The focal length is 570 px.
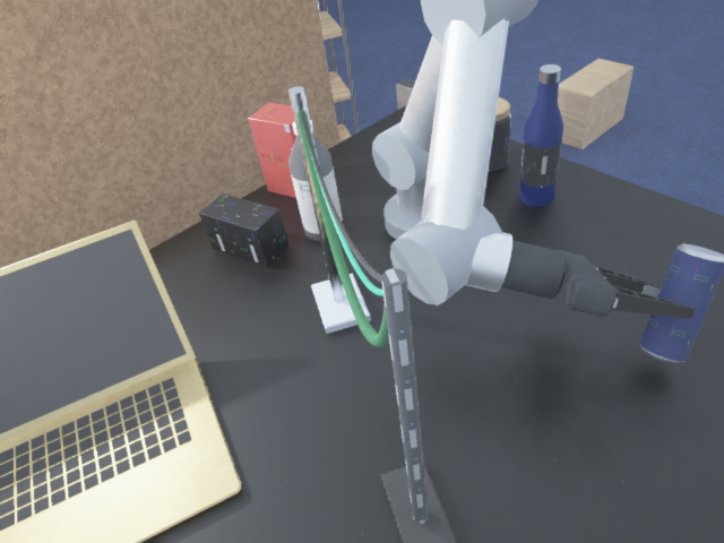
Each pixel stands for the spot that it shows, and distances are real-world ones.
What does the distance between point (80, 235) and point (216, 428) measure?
0.743 m

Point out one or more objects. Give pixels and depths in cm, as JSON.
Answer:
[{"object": "can", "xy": [684, 289], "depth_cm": 63.9}, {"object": "bottle", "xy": [542, 141], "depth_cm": 89.2}, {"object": "box", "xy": [244, 229], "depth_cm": 90.1}, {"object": "laptop", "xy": [102, 401], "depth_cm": 75.9}]

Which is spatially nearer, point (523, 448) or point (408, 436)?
point (408, 436)

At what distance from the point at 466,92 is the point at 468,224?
0.147 m

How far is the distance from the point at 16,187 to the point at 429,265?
904 mm

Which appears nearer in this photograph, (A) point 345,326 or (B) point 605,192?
(A) point 345,326

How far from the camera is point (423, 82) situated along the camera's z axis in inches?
29.22

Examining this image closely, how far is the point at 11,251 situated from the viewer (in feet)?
3.798

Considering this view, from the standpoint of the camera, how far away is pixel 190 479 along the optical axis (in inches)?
25.93

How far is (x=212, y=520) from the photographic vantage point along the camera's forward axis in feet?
2.070

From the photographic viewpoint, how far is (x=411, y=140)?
82.4 centimetres

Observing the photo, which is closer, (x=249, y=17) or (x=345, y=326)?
(x=345, y=326)

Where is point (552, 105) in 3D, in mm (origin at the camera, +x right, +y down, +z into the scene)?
(292, -254, 865)

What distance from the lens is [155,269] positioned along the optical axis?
0.775 metres

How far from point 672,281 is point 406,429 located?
1.273 feet

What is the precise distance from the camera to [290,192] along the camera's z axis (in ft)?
3.547

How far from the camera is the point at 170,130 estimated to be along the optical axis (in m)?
1.275

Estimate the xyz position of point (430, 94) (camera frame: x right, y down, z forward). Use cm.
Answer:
(9.0, -23.3, 74.4)
